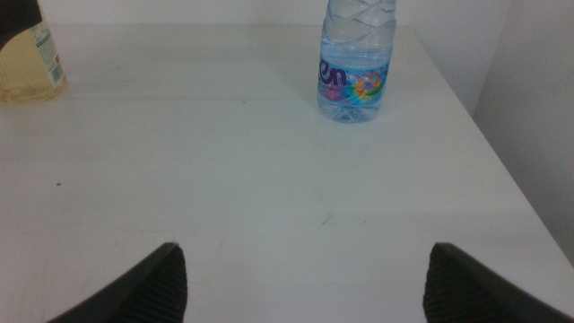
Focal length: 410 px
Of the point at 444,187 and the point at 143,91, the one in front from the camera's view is the point at 444,187.
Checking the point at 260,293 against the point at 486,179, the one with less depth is the point at 260,293.
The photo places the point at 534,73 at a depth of 522mm.
